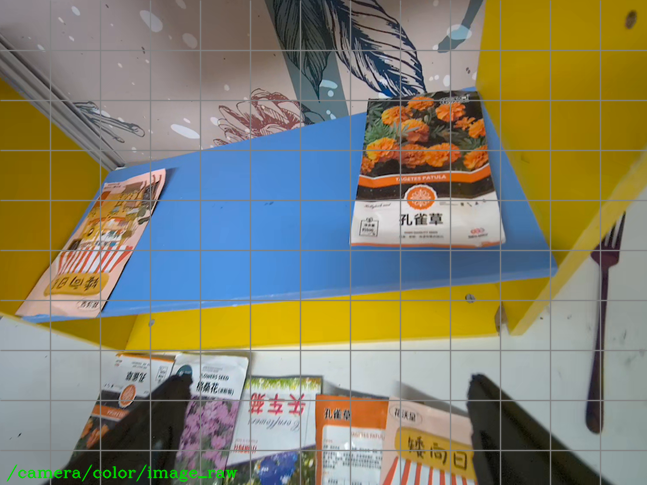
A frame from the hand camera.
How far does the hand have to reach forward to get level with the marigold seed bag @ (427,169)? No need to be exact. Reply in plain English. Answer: Around 19 centimeters to go.
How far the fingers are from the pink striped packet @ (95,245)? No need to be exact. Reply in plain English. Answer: About 34 centimeters straight-line.
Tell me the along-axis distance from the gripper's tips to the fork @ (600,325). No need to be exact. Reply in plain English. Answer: The fork @ (600,325): 15 centimeters.
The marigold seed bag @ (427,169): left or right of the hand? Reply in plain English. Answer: Hmm, right.
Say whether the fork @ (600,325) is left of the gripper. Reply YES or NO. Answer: NO
